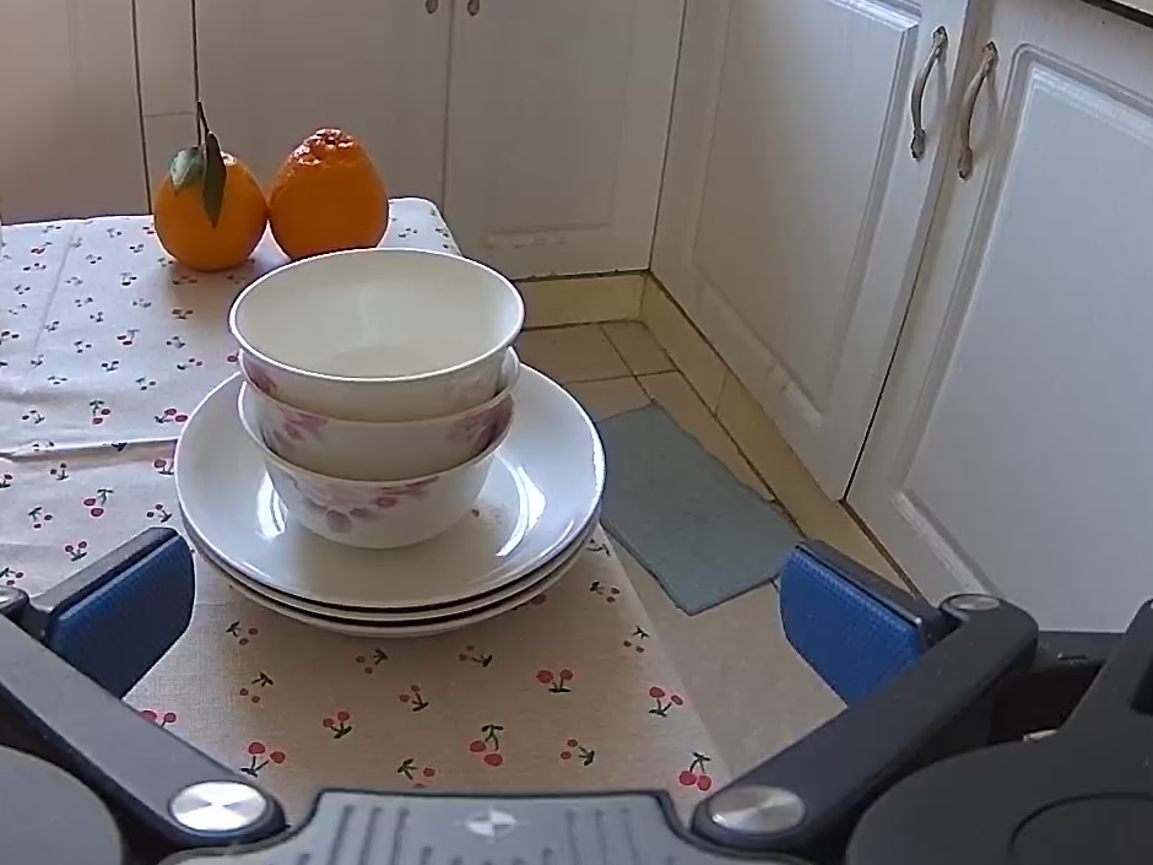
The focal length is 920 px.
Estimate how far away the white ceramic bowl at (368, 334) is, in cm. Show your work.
Physical span ≈ 10.9 cm
Edge pixels: (233, 334), (517, 334)
Span in pixels = 517 − 233 = 284 px
Depth = focal length × physical span / span in pixels = 920 × 10.9 / 284 = 35.3 cm
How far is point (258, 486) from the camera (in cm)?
38.9
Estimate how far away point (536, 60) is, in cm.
138.4
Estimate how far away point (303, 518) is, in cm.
35.5
